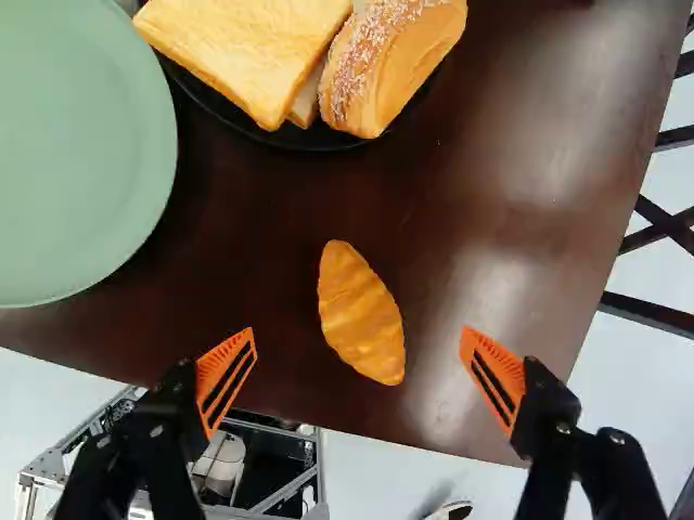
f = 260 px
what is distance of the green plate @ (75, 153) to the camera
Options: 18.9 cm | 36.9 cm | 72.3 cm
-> 18.9 cm
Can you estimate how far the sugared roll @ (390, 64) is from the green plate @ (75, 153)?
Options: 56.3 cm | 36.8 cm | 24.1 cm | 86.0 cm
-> 24.1 cm
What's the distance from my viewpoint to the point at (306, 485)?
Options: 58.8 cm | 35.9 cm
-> 58.8 cm
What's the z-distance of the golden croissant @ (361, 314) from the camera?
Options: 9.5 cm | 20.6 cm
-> 20.6 cm
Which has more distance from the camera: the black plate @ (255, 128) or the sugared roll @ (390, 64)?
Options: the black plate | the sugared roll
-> the black plate
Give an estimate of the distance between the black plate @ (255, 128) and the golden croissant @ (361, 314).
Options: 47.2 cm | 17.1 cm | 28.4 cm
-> 17.1 cm
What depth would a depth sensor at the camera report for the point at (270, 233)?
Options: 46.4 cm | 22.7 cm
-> 22.7 cm
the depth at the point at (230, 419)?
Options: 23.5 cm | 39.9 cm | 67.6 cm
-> 67.6 cm
